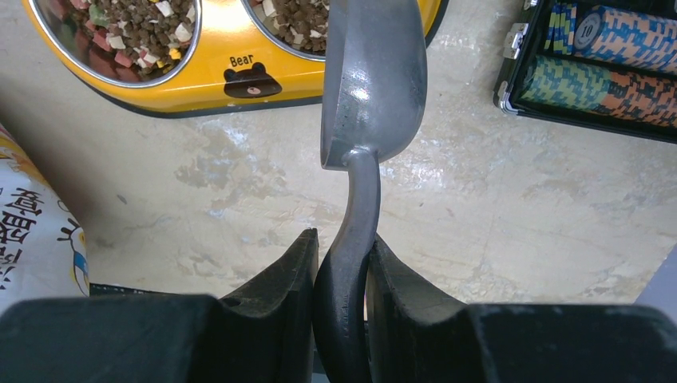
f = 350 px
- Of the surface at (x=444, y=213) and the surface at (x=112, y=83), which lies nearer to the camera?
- The surface at (x=112, y=83)
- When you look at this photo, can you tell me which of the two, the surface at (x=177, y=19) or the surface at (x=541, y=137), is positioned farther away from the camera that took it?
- The surface at (x=541, y=137)
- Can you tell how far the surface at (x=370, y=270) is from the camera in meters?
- About 0.120m
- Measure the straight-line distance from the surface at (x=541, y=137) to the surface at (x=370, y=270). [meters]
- About 0.322m
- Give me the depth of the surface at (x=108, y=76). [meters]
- About 0.301m
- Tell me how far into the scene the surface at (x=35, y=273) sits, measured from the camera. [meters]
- About 0.282m
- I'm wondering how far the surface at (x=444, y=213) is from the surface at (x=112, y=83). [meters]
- About 0.356m
